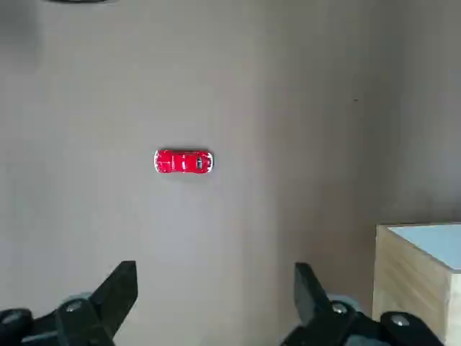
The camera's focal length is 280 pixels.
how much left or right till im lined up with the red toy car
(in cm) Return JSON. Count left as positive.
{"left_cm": 12.3}
